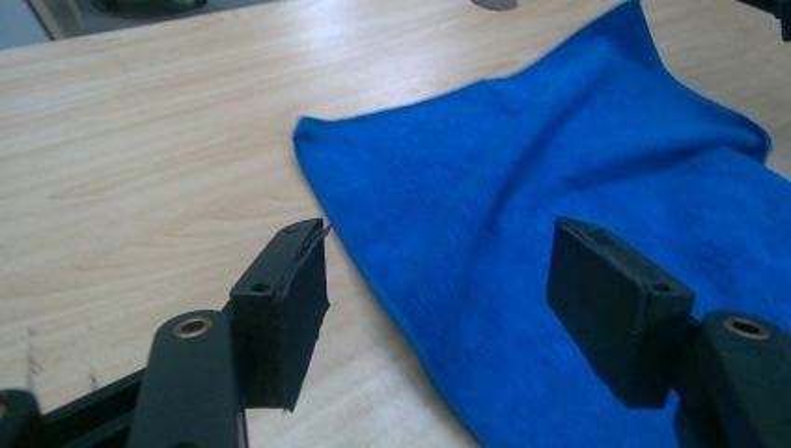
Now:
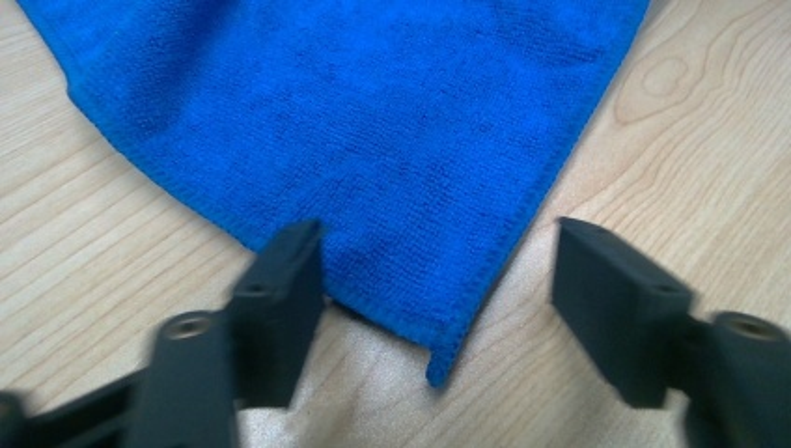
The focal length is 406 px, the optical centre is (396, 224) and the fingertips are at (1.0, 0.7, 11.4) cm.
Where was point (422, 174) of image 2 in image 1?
out of view
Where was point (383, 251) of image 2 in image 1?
out of view
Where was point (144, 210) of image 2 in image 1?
[433, 434]
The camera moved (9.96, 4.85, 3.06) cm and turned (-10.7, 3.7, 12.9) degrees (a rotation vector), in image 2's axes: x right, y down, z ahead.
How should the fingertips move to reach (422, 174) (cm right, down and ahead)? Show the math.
Same point in image 1: out of view, so can't triangulate
Depth by eye ≈ 11.2 cm
Right of the camera = (x - centre x) · depth / focal length = (422 - 396) · 11.2 / 406 = 0.7 cm
Down from the camera = (y - centre y) · depth / focal length = (174 - 224) · 11.2 / 406 = -1.4 cm
Offset = (right, down, depth) - fingertips = (0.7, -1.4, 11.2) - (1.0, 0.7, 11.4) = (-0.3, -2.1, -0.2) cm
Between the fingers? no
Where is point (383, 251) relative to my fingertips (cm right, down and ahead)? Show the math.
Same point in image 1: out of view, so can't triangulate
Depth by eye ≈ 10.1 cm
Right of the camera = (x - centre x) · depth / focal length = (383 - 396) · 10.1 / 406 = -0.3 cm
Down from the camera = (y - centre y) · depth / focal length = (251 - 224) · 10.1 / 406 = 0.7 cm
Offset = (right, down, depth) - fingertips = (-0.3, 0.7, 10.1) - (1.0, 0.7, 11.4) = (-1.3, 0.0, -1.3) cm
Between the fingers? yes
